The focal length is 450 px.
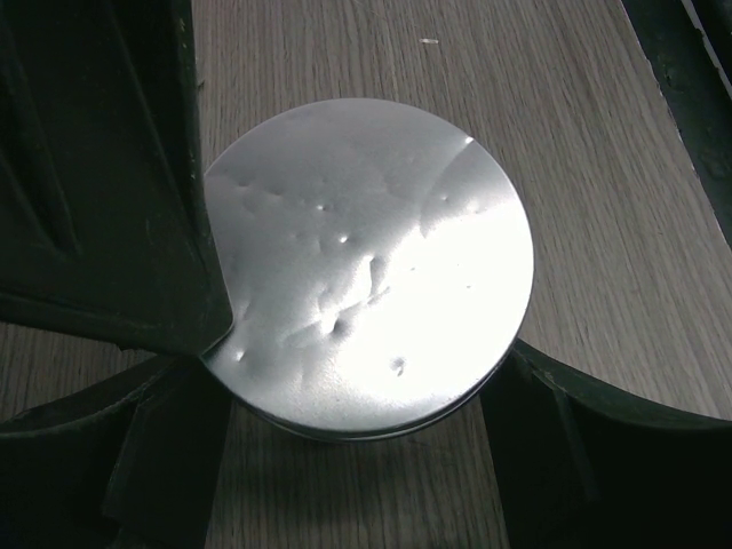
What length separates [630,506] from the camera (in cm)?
6.5

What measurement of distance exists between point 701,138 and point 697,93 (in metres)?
0.026

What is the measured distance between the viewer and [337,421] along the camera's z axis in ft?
0.284

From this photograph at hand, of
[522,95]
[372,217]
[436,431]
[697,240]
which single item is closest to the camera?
[372,217]

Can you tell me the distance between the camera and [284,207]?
4.04 inches

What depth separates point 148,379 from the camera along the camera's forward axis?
94mm

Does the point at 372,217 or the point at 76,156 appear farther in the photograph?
the point at 372,217

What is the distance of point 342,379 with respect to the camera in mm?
89

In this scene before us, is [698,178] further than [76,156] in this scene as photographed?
Yes

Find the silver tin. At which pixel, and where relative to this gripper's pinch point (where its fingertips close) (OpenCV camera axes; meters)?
(378, 229), offset (0.006, -0.029, -0.050)

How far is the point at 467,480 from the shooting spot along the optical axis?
0.141 metres

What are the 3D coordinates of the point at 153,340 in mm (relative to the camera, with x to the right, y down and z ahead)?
(-37, 11, 77)

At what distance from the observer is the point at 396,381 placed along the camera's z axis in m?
0.089

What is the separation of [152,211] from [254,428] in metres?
0.098

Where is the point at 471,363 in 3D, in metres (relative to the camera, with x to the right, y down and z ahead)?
(0.021, 0.017, 0.090)

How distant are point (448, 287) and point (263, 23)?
0.190m

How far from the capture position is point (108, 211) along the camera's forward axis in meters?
0.066

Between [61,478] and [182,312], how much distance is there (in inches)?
1.23
